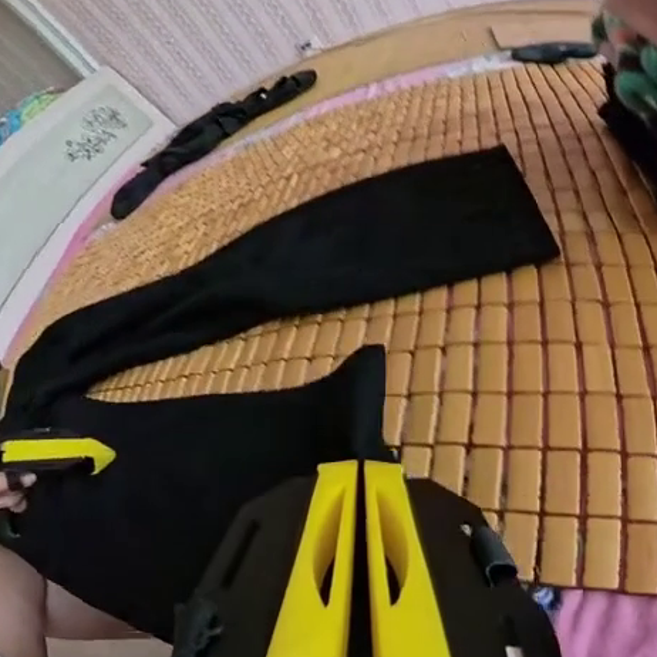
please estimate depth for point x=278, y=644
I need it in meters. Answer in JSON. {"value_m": 0.054}
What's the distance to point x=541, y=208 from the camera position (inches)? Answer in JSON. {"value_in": 13.4}
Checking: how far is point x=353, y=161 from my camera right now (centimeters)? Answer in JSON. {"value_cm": 57.7}
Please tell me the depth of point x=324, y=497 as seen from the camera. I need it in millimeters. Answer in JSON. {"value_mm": 96}
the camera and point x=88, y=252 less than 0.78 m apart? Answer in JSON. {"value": false}
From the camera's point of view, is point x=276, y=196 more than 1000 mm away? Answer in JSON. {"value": false}
